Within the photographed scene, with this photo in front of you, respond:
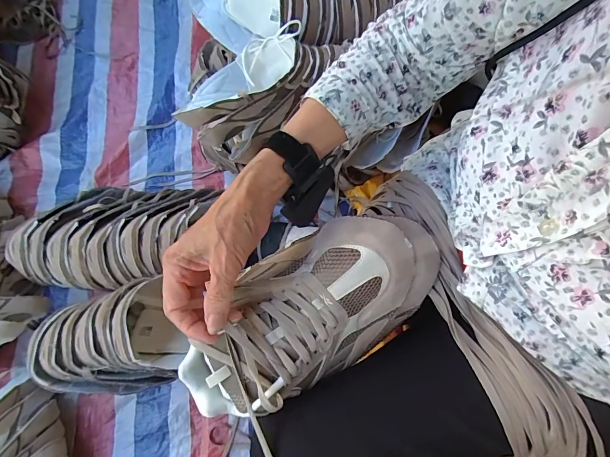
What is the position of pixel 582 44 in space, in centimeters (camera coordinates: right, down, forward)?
(16.0, -10.6, 20.3)

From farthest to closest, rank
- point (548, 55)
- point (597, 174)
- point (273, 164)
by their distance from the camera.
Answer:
point (273, 164) > point (548, 55) > point (597, 174)

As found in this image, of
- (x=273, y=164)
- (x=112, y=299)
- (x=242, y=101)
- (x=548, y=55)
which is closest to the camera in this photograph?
(x=548, y=55)

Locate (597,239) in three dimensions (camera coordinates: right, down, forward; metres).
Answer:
(0.181, 0.007, 0.218)

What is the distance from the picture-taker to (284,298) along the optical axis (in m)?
0.339

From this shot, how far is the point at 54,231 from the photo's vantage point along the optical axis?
0.722 metres

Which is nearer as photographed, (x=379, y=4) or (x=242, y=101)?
(x=242, y=101)

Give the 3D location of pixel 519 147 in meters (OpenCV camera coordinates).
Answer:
(0.154, -0.058, 0.254)

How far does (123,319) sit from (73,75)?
85.1 centimetres

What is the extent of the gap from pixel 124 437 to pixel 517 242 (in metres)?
0.853

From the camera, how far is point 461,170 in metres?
0.322

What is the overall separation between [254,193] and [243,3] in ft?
2.065

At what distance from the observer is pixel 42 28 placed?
110.0cm

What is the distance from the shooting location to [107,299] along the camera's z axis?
663mm

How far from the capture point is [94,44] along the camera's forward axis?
106.9cm

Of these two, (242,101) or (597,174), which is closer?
(597,174)

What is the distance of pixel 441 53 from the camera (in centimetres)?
32.1

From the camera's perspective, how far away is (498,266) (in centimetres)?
29.8

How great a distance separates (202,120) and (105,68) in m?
0.664

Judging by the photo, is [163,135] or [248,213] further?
[163,135]

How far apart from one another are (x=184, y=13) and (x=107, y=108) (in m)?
0.371

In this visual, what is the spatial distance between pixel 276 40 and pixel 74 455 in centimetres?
94.7

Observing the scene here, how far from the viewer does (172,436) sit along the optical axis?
74.5 centimetres
